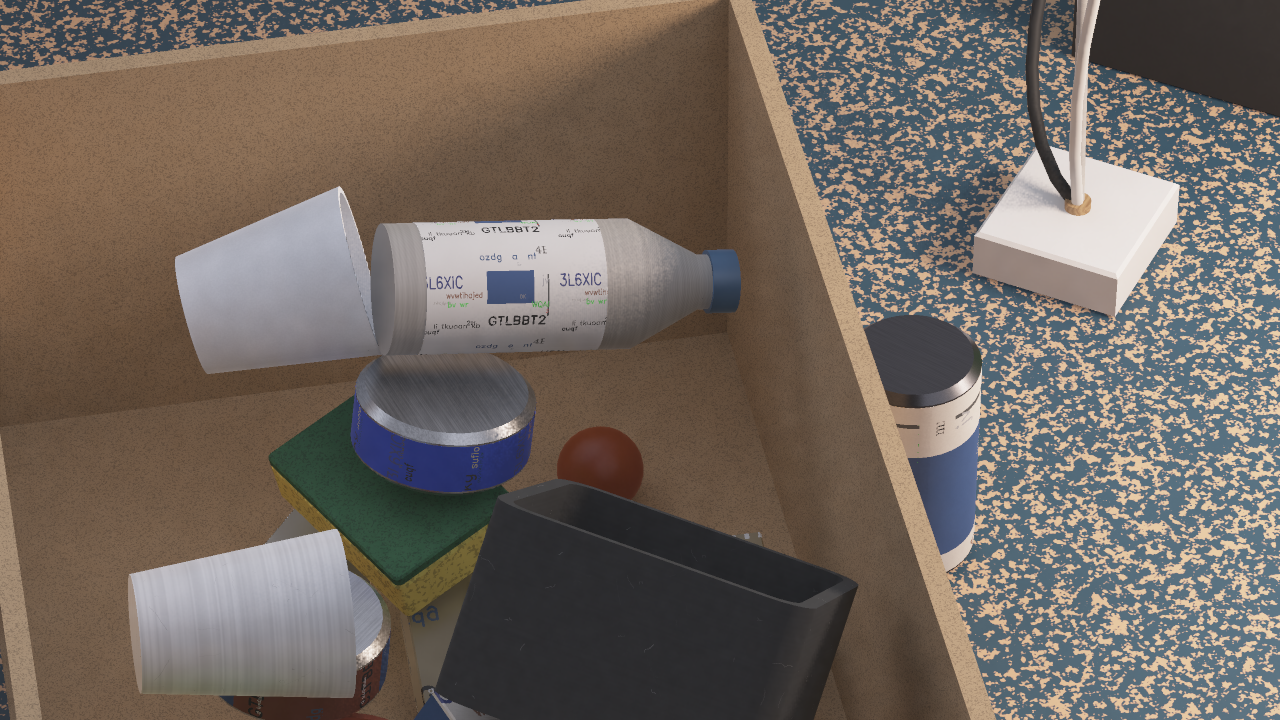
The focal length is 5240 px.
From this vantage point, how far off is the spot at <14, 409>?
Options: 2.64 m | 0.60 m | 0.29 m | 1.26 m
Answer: 2.64 m
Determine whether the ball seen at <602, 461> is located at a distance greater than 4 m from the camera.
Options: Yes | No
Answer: No
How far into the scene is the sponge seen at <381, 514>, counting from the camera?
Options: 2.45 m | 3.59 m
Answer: 2.45 m
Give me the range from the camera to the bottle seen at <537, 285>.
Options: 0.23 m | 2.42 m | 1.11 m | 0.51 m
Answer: 2.42 m
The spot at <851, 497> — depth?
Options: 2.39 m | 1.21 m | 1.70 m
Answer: 2.39 m
